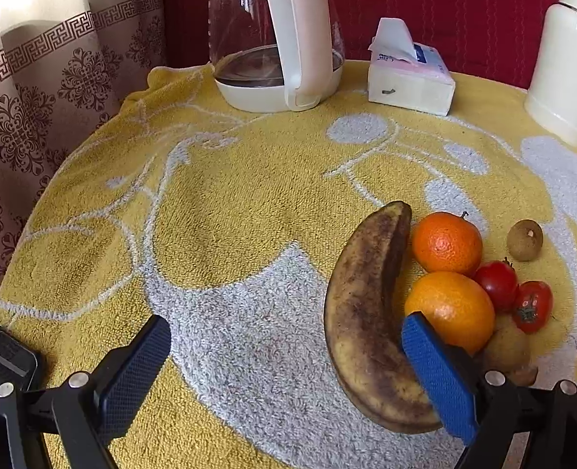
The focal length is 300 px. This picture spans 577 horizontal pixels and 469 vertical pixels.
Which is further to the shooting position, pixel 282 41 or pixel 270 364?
pixel 282 41

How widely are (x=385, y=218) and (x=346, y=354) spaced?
72 mm

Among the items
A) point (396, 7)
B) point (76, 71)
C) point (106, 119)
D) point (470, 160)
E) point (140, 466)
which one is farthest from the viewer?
point (396, 7)

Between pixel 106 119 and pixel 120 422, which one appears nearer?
pixel 120 422

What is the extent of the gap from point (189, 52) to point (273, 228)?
0.878m

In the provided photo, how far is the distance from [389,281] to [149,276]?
0.131 metres

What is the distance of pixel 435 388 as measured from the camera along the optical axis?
0.079 m

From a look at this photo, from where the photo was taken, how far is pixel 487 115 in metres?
0.274

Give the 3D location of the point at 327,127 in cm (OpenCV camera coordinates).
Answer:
(3.5, -9.5, 25.3)

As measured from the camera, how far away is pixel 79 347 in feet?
0.427

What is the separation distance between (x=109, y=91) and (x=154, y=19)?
13.95 inches

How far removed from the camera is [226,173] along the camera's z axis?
0.215m

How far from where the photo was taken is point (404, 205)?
154mm

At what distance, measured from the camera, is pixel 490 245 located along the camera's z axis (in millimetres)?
160

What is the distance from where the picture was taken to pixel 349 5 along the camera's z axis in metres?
0.606

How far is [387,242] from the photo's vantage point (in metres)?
0.138

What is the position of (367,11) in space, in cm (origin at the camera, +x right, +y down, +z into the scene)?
(21.0, -58.8, 60.6)

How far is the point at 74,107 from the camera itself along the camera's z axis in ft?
1.484

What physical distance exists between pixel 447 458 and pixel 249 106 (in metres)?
0.326

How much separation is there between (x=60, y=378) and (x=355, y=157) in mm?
247

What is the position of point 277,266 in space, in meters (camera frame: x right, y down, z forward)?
(-0.006, 0.018, 0.163)

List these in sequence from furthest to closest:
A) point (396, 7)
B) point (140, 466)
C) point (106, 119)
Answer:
point (396, 7), point (106, 119), point (140, 466)

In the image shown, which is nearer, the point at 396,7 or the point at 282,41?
the point at 282,41
